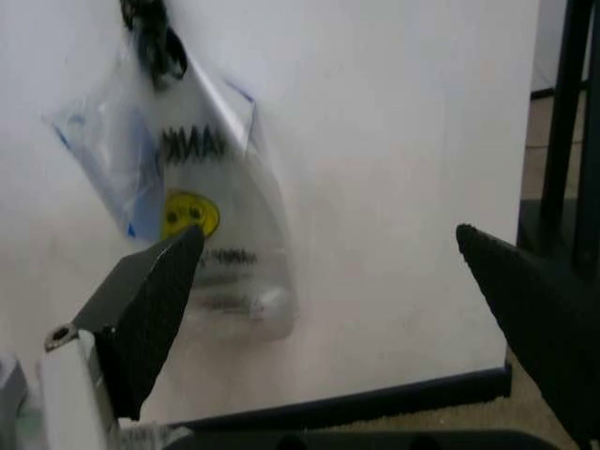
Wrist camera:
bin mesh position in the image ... Bin mesh not found.
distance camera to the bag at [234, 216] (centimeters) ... 46.0
